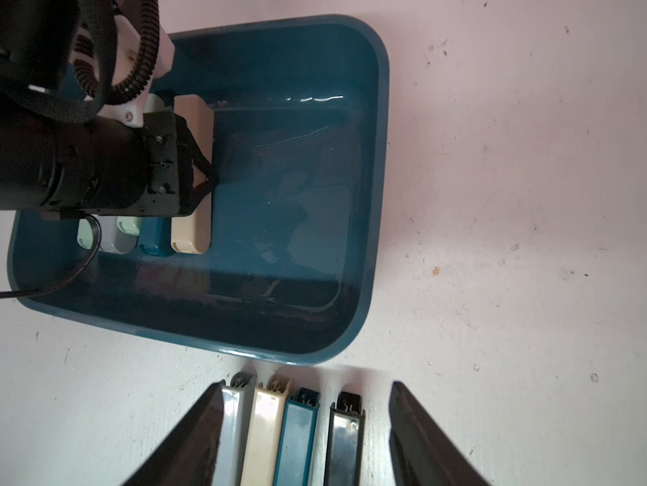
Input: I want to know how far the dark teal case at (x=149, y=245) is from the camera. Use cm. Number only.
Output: 26.6
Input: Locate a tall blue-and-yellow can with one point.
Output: Not visible
